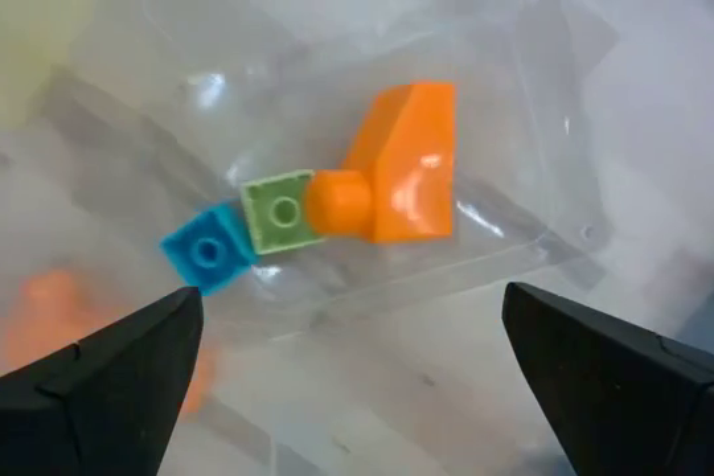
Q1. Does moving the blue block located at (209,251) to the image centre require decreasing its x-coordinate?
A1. no

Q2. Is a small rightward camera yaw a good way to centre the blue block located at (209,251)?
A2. no

